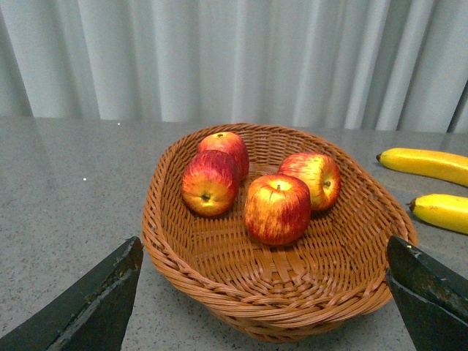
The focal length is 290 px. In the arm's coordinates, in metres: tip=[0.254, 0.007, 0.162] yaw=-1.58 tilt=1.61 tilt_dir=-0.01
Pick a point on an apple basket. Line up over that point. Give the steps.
Apple basket: pixel (278, 307)
Going straight down, the gripper lands: below the picture
Gap right in the picture: about 0.021 m
Gap up in the picture: about 0.038 m
Picture right, in the arm's axes = (cos(yaw), sin(yaw)) = (cos(-1.58), sin(-1.58)) = (-0.009, -1.000)
Picture up, in the arm's axes = (-sin(yaw), cos(yaw)) = (1.000, -0.009)
Move = gap right * picture right + gap up * picture up = 0.021 * (-0.009, -1.000) + 0.038 * (1.000, -0.009) = (0.038, -0.021) m
New position = tip + move = (0.254, 0.007) + (0.038, -0.021) = (0.292, -0.014) m
Length of the move = sqrt(0.038^2 + (-0.021)^2) = 0.043 m
Lined up before moving (within 0.02 m)? 0.043 >= 0.02, so no
